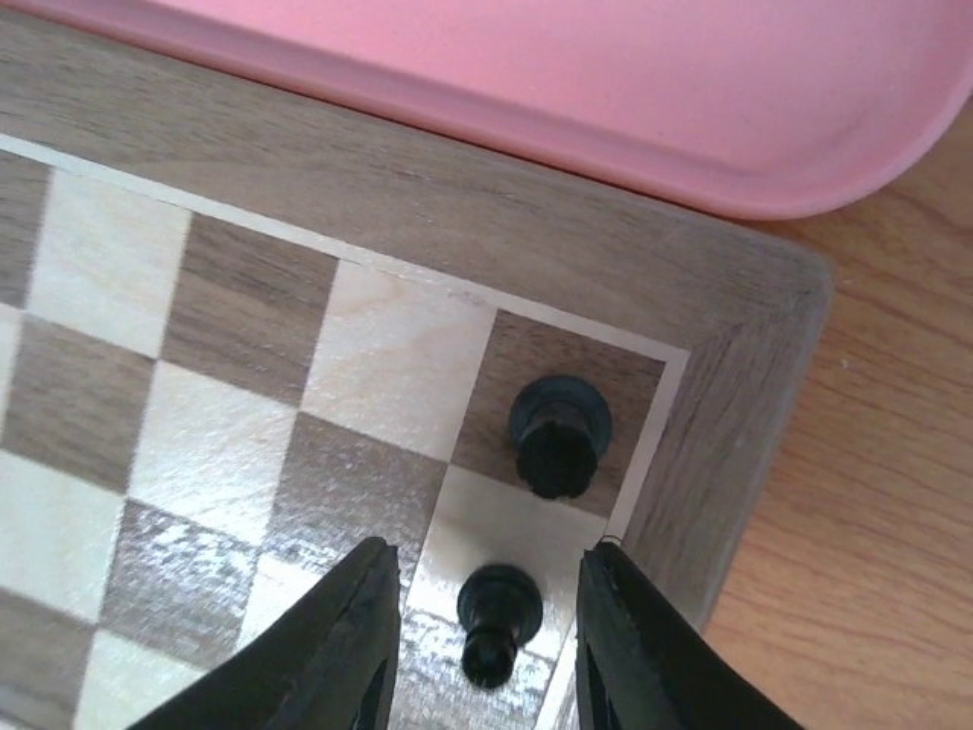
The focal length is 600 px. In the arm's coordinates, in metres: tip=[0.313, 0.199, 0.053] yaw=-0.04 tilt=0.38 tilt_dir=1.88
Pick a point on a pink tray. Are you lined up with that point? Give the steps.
Pink tray: pixel (745, 107)
Where the gripper would land: (505, 540)
Offset right in the picture ≈ 0.044 m
Offset up in the picture ≈ 0.083 m
Picture right, in the arm's axes = (cos(yaw), sin(yaw)) = (cos(-0.04), sin(-0.04)) = (0.999, -0.040)
Picture up, in the arm's axes = (-sin(yaw), cos(yaw)) = (0.040, 0.999)
Move = offset right × picture right + offset up × picture up = 0.044 × (0.999, -0.040) + 0.083 × (0.040, 0.999) = (0.047, 0.081) m
Target = tip + move = (0.313, 0.199) + (0.047, 0.081) = (0.360, 0.280) m
Distance to move = √(0.047² + 0.081²) = 0.094 m
Lined up (within 0.02 m)? 0.094 ≥ 0.02, so no
